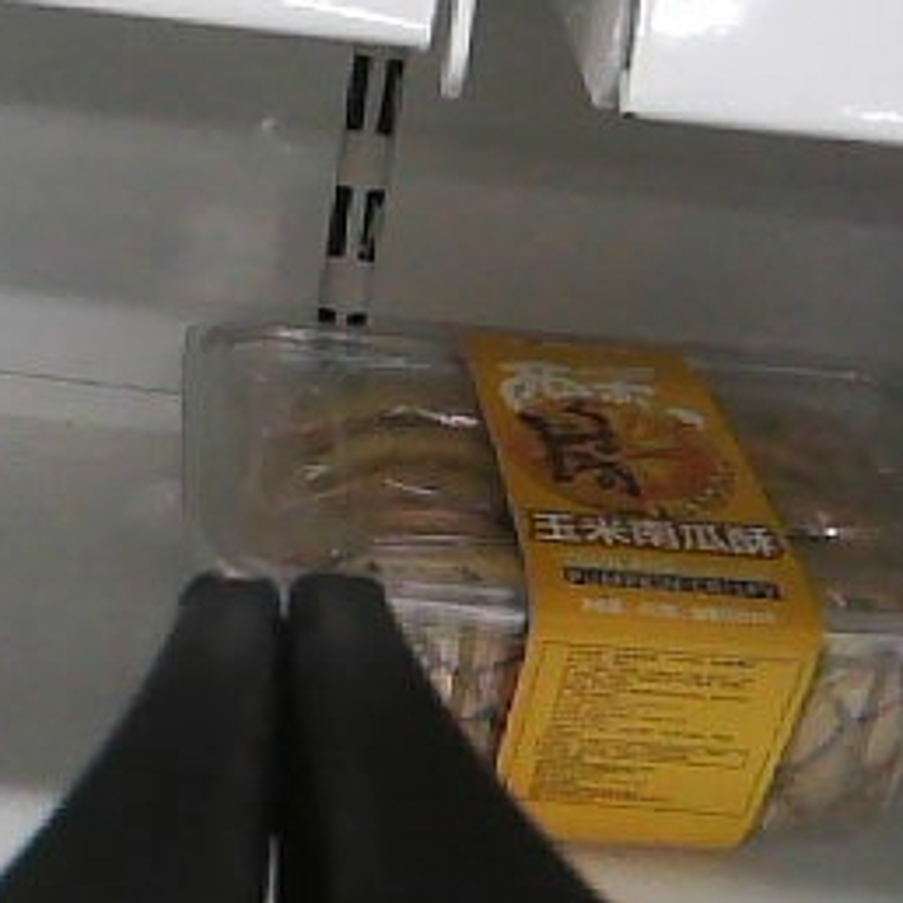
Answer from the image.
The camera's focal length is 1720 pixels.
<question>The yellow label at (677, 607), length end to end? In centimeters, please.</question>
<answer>15.3 centimeters or so.</answer>
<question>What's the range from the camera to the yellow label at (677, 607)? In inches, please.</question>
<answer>It's 16.7 inches away.</answer>
